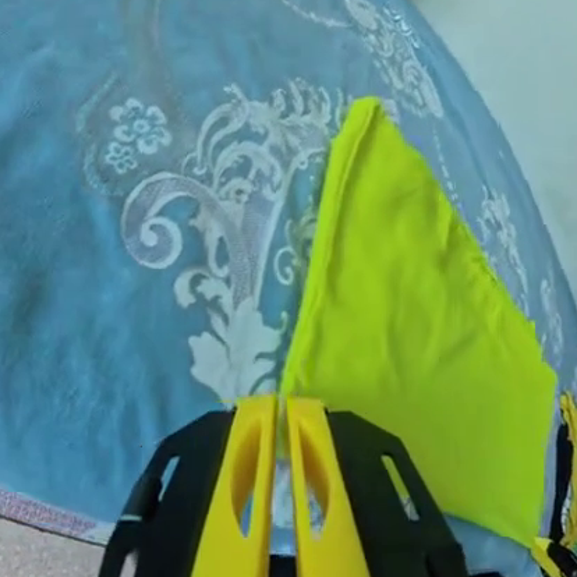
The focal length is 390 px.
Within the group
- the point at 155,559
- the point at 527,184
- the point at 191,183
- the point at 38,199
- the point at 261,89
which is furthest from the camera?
the point at 527,184

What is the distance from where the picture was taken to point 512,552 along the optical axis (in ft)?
1.509

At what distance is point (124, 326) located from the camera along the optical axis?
18.9cm

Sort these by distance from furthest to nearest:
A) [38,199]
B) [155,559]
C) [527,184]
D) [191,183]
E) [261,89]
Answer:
1. [527,184]
2. [261,89]
3. [191,183]
4. [38,199]
5. [155,559]

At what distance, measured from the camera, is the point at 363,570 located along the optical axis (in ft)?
0.194

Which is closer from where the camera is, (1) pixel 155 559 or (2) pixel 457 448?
(1) pixel 155 559

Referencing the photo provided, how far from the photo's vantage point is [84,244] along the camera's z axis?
0.189 metres

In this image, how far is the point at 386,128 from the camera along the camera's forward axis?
41.1cm

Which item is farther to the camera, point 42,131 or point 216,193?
point 216,193

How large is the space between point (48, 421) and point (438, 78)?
0.824 m

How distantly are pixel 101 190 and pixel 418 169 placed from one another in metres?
0.341

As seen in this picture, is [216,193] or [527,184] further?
[527,184]

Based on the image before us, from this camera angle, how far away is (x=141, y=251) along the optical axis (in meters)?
0.210

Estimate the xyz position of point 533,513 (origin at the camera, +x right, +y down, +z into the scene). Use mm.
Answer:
(433, 352, 515)

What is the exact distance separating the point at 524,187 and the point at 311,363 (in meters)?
1.035

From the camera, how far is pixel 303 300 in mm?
275

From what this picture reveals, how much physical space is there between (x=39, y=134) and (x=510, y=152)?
1.103 m

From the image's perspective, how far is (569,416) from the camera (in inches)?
33.00

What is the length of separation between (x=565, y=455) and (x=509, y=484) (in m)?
0.492

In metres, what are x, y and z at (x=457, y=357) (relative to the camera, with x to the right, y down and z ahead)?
(0.195, 0.070, 0.422)

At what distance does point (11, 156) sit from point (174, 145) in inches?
3.96

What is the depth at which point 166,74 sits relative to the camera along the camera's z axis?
0.846ft

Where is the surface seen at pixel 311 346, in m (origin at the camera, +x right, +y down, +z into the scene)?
(0.016, 0.039, 0.266)
